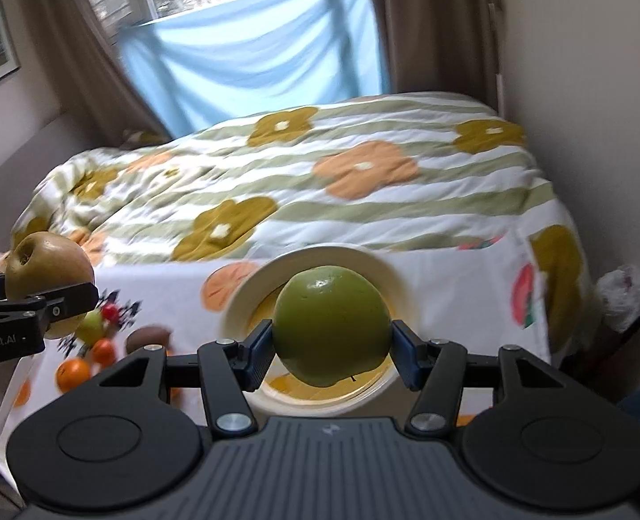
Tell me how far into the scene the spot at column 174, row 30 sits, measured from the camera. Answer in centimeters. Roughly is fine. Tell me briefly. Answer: Looking through the camera, the spot at column 174, row 30 is about 123 cm away.
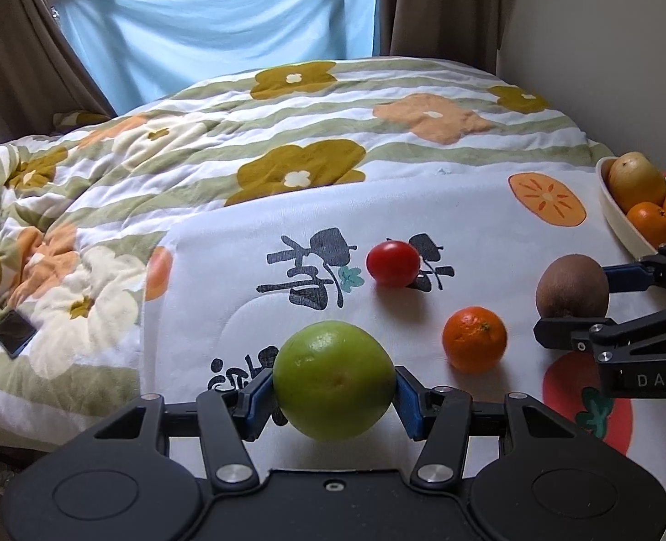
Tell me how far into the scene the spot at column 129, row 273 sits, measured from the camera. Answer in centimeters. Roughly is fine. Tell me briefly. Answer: Looking through the camera, the spot at column 129, row 273 is about 50 cm away.
